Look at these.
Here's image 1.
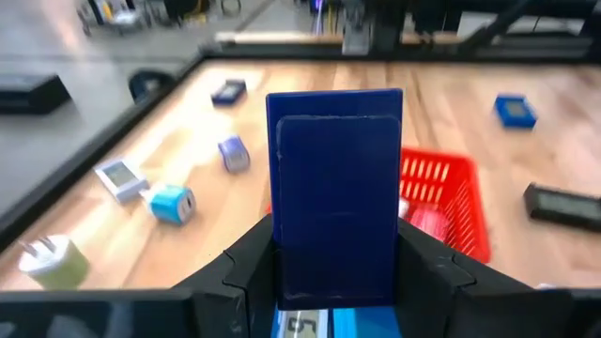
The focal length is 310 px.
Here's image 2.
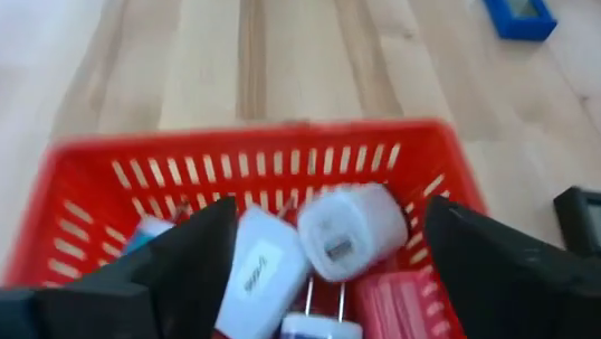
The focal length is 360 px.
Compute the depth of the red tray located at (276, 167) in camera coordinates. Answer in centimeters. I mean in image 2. The distance between the lens and the red tray located at (276, 167) is 15.3 centimetres.
